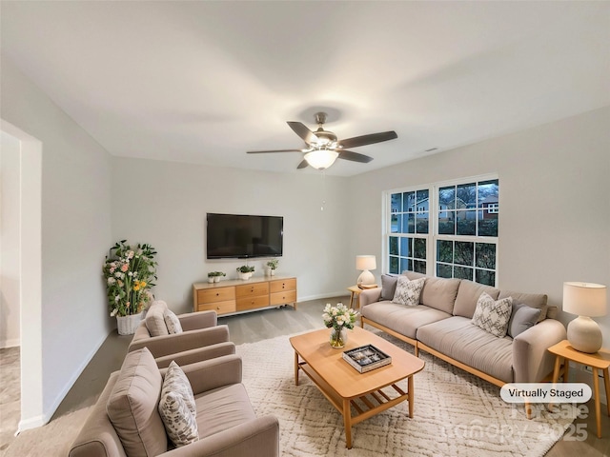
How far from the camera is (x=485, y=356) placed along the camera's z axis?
226cm

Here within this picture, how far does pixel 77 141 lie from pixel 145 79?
56.6 inches

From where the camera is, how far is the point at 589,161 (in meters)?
2.38

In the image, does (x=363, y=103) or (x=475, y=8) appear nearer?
(x=475, y=8)

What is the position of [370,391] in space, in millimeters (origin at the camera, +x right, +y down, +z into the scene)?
(454, 1136, 1761)

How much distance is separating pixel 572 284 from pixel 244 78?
309 cm

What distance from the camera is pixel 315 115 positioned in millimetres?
2387

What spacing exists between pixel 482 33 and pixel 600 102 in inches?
70.2

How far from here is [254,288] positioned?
4.24 m

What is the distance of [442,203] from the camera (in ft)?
12.6

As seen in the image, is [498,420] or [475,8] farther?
[498,420]

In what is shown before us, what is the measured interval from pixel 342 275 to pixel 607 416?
3.95 metres

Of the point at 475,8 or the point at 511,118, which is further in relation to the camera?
the point at 511,118

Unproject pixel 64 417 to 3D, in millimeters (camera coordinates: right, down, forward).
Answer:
(-1942, 1527, 2045)

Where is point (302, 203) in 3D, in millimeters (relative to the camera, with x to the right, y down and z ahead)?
(-48, -511, 5129)

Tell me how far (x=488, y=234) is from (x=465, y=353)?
166cm

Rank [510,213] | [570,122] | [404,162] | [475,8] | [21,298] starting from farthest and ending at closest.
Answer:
[404,162] > [510,213] > [570,122] > [21,298] > [475,8]

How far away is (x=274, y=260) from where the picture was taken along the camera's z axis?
4.82 meters

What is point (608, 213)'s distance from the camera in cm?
227

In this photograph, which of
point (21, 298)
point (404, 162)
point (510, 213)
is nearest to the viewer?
point (21, 298)

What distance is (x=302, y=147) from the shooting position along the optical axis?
337cm

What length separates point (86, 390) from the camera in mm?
2371

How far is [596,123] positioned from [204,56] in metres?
3.40
